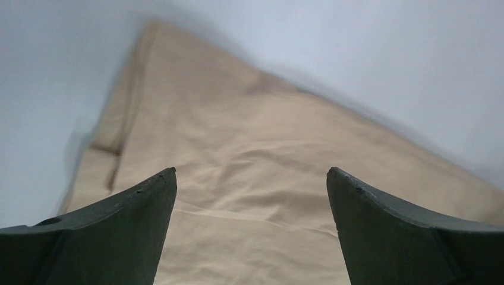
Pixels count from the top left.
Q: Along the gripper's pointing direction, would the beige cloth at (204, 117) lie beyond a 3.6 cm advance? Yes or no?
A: Yes.
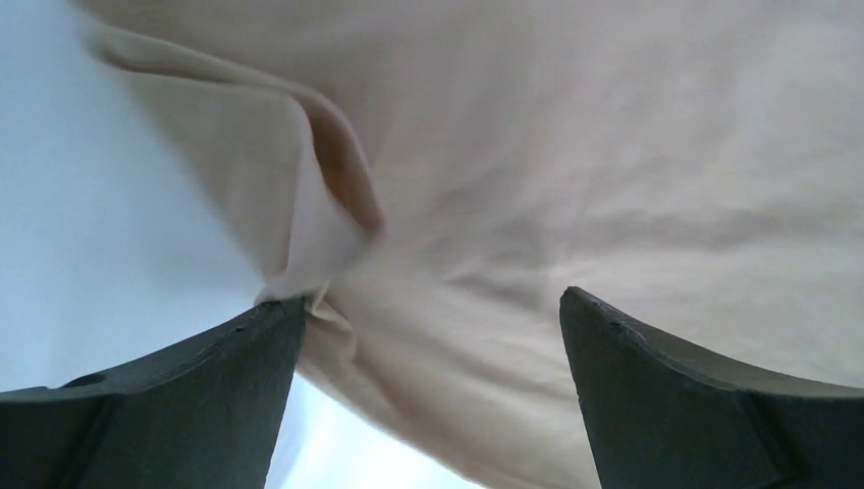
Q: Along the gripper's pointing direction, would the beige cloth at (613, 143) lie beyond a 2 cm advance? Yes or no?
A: Yes.
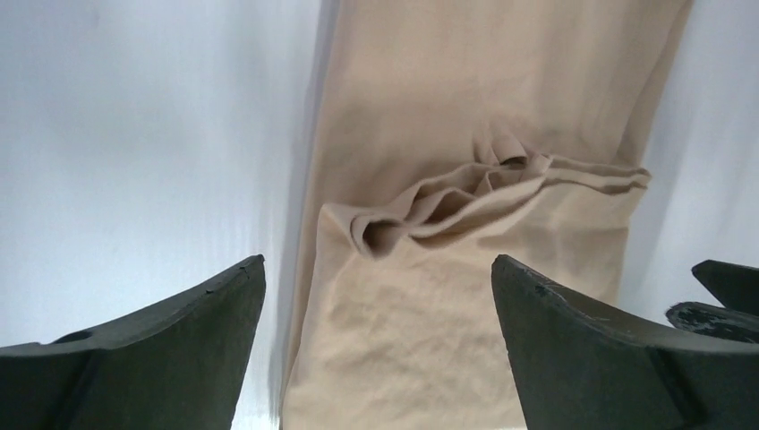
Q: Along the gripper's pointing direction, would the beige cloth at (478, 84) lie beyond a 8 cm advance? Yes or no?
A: Yes.
